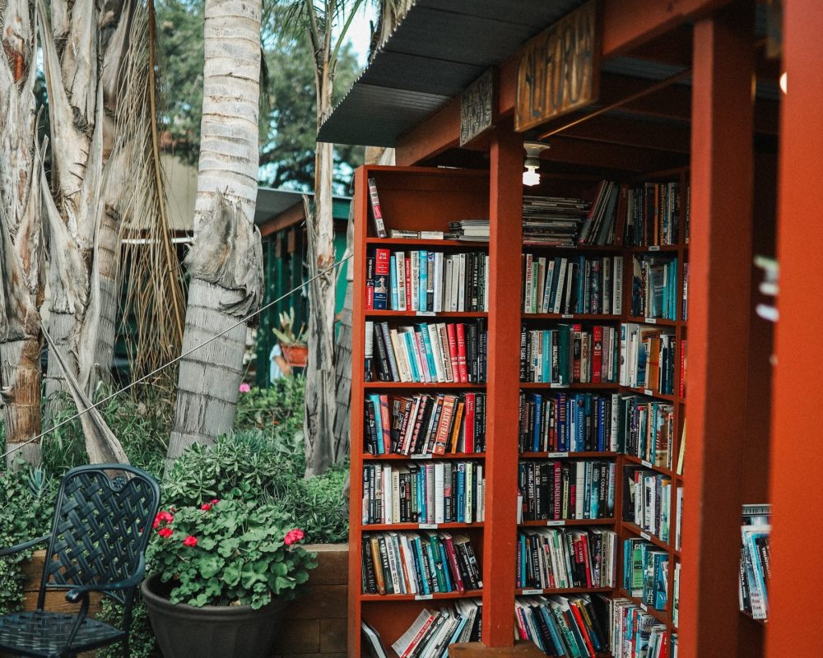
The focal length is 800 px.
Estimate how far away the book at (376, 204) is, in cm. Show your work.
Opposite edges: (369, 178), (382, 238)
Actual size ≈ 30.3 cm
Size in pixels = √((382 - 369)² + (238 - 178)²) = 61 px
Distance from the camera = focal length · actual size / size in pixels = 800 · 30.3 / 61 = 397.4 cm
